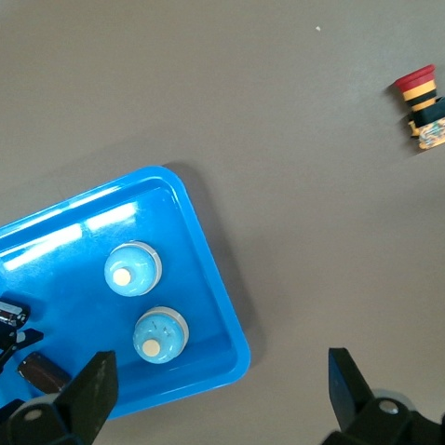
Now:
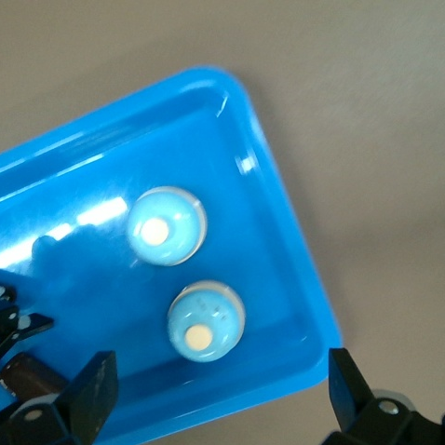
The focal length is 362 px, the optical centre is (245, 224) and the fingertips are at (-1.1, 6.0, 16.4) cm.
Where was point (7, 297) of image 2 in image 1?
[24, 314]
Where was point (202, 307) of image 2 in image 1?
[154, 327]
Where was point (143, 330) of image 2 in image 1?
[117, 338]
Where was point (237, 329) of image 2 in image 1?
[181, 341]
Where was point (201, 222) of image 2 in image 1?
[157, 266]
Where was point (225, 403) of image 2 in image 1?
[176, 391]
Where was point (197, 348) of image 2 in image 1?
[151, 355]
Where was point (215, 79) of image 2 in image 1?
[162, 175]
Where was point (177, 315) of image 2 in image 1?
[139, 331]
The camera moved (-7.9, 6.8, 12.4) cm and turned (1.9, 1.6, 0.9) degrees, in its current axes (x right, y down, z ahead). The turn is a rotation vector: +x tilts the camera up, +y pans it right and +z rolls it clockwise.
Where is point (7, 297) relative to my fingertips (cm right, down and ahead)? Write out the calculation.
Same point in image 1: (24, 314)
Lens distortion: small
Corrected for the turn = (24, 314) rotated by (-1.9, -1.6, -0.9) degrees = (9, 332)
Disparity in y = 332 − 297 = 35 px
Pixels from centre = 332 − 224 = 108 px
Depth = (focal length × move down − pixels from centre × move ahead) ÷ disparity = (362 × 6.8 − 108 × 12.4) ÷ 35 = (2461.6 − 1339.2) ÷ 35 = 1122.4 ÷ 35 = 32.1 cm
Right of the camera ≈ -21.4 cm
Down from the camera ≈ 6.5 cm
Offset = (right, down, depth) − fingertips = (-21.4, 6.5, 32.1) − (-1.1, 6.0, 16.4) = (-20.3, 0.5, 15.7) cm
Between the fingers? no
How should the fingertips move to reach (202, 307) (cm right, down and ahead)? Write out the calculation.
Same point in image 1: (154, 327)
Lens distortion: small
Corrected for the turn = (154, 327) rotated by (-1.9, -1.6, -0.9) degrees = (144, 342)
Disparity in x = 144 − 202 = -58 px
Pixels from centre = 144 − 245 = -101 px
Depth = (focal length × move right − pixels from centre × move ahead) ÷ disparity = (362 × (-7.9) − (-101) × 12.4) ÷ (-58) = (-2859.8 − (-1252.4)) ÷ (-58) = -1607.4 ÷ (-58) = 27.7 cm
Right of the camera = (x − centre x) × depth ÷ focal length = (202 − 245) × 27.7 ÷ 362 = -3.3 cm
Down from the camera = (y − centre y) × depth ÷ focal length = (307 − 224) × 27.7 ÷ 362 = 6.4 cm
Offset = (right, down, depth) − fingertips = (-3.3, 6.4, 27.7) − (-1.1, 6.0, 16.4) = (-2.2, 0.4, 11.3) cm
Between the fingers? no
